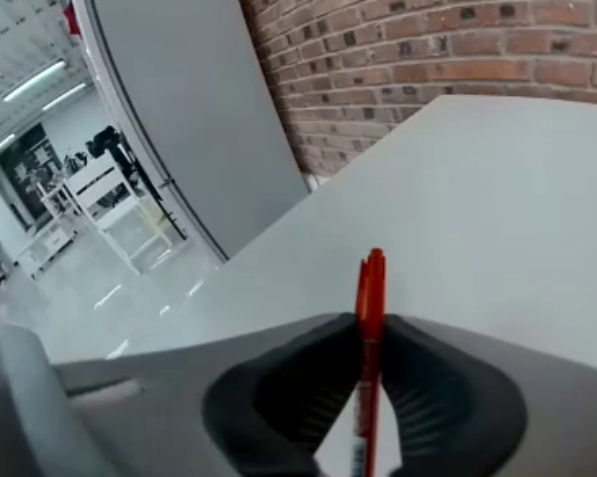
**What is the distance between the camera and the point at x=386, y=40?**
The point at x=386, y=40 sits about 48.1 centimeters away.

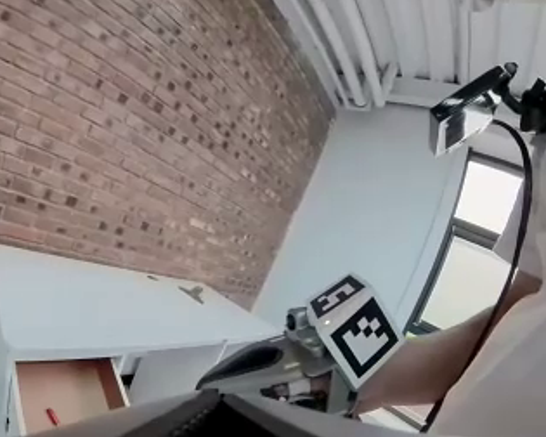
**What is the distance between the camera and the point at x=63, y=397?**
The point at x=63, y=397 sits about 44.7 centimeters away.

